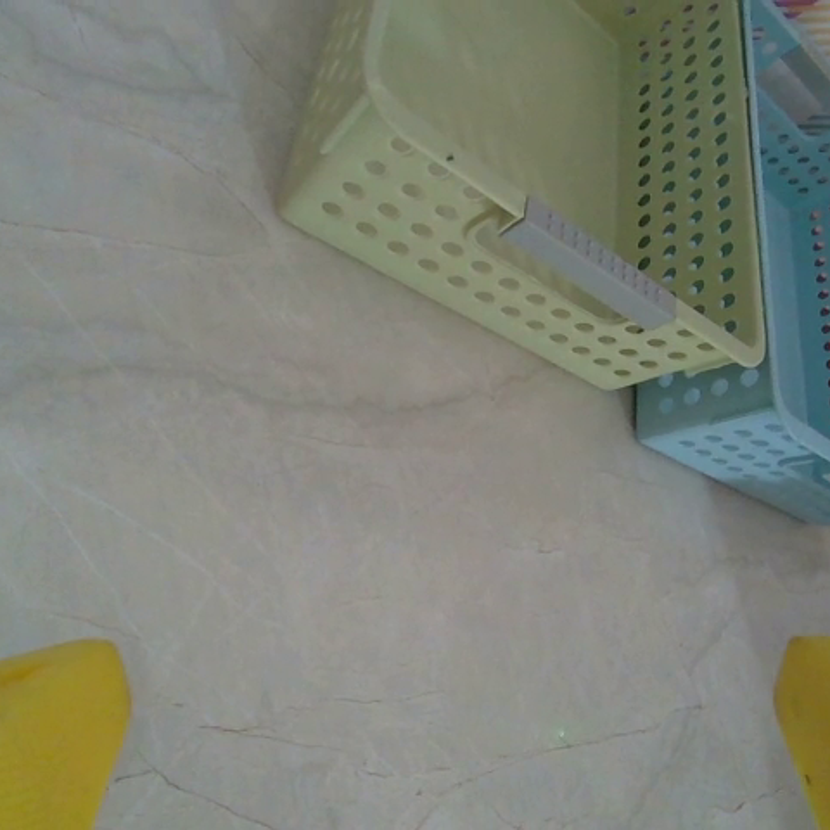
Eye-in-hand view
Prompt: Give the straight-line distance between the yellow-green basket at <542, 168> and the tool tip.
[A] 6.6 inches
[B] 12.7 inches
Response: B

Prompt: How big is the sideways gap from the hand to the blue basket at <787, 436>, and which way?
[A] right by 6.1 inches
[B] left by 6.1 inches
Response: A

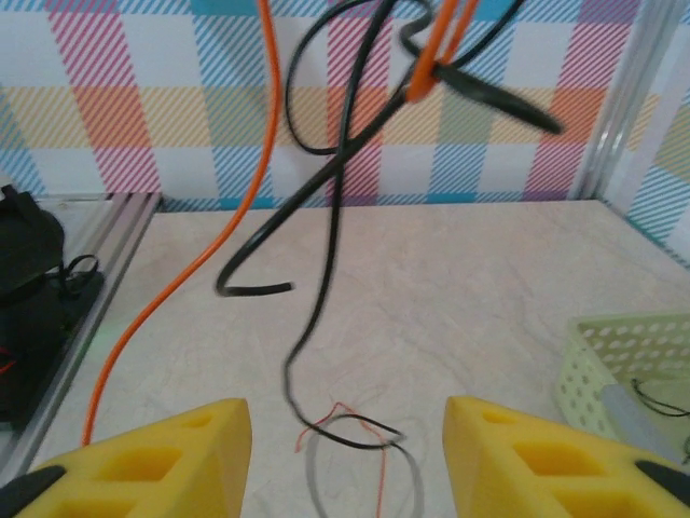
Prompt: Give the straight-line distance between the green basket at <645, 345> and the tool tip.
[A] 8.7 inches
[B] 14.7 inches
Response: B

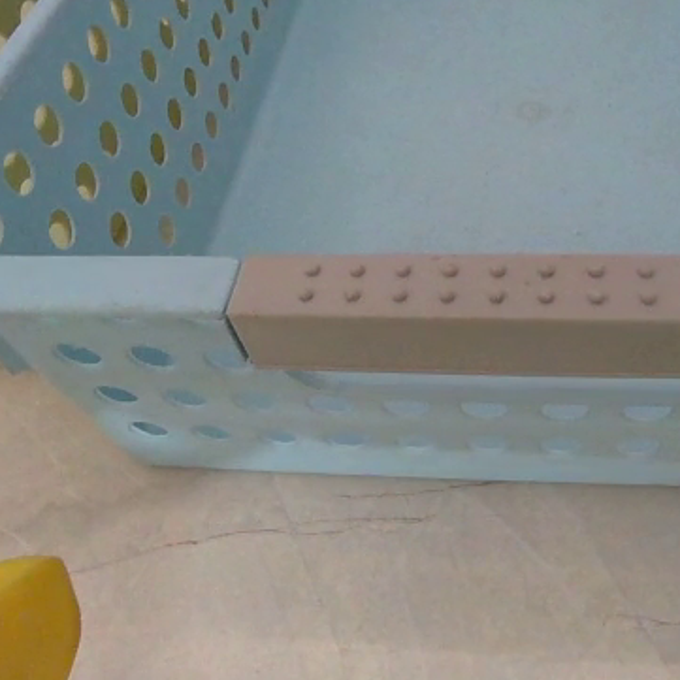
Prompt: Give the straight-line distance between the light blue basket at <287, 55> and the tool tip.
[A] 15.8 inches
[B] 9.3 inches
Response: B

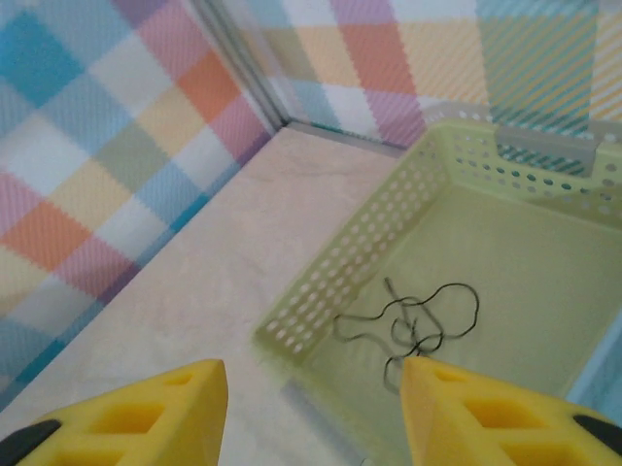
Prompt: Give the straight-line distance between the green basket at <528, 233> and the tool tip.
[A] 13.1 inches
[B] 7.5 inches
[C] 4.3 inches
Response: A

